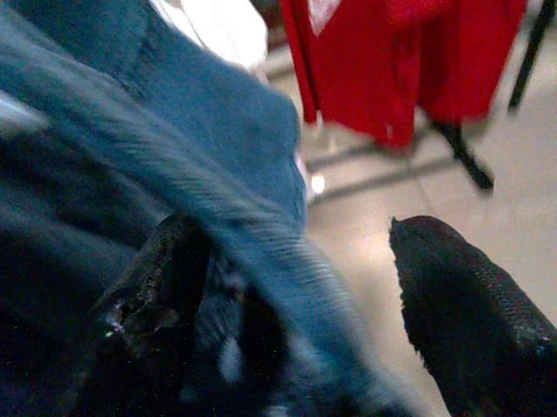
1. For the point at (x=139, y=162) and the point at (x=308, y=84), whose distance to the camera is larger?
the point at (x=308, y=84)
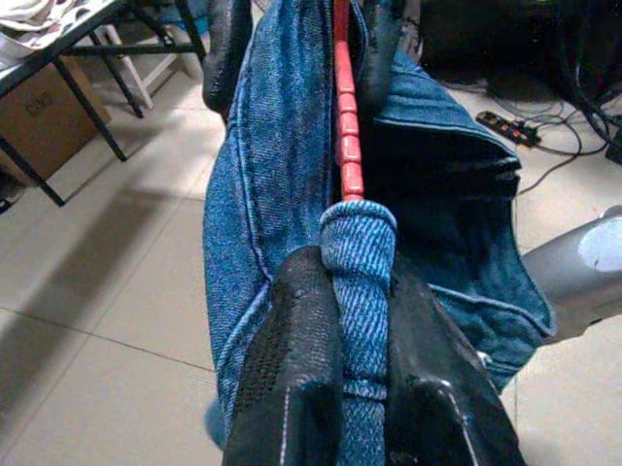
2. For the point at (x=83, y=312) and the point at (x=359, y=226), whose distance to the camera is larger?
the point at (x=83, y=312)
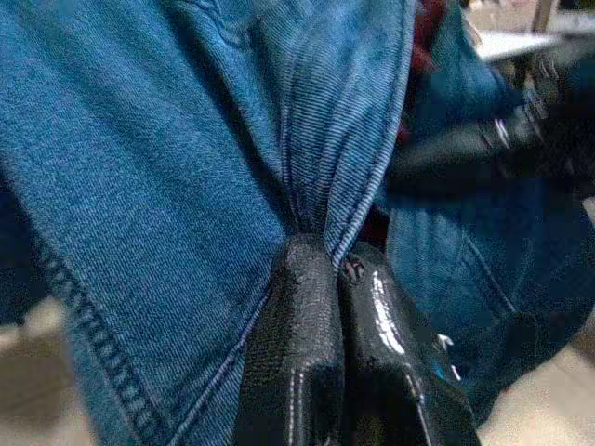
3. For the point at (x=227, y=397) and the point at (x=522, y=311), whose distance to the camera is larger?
the point at (x=522, y=311)
